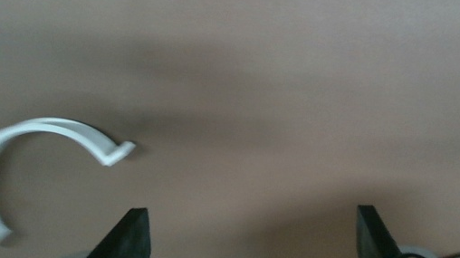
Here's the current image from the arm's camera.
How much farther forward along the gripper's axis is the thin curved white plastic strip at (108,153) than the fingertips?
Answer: 0.202 m
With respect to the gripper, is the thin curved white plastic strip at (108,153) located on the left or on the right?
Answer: Left
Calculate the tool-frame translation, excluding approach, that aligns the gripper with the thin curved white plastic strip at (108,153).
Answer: 0.168 m left / 0.032 m down
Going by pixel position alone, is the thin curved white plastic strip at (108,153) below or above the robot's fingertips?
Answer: Above
